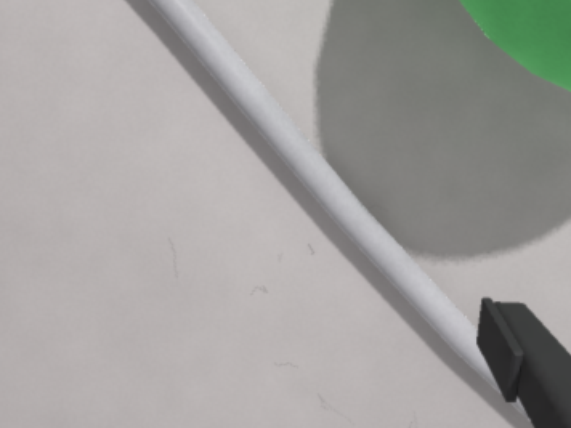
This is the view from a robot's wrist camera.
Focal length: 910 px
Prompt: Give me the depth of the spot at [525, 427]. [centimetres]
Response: The spot at [525, 427] sits about 21.4 centimetres away.

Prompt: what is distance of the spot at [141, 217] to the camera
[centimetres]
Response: Close to 19.8 centimetres.

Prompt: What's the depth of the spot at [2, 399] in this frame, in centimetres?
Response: 21.5 centimetres, roughly.

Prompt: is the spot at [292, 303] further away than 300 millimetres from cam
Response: No

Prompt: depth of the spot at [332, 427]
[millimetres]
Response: Roughly 216 millimetres.

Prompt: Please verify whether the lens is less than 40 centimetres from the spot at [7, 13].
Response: Yes

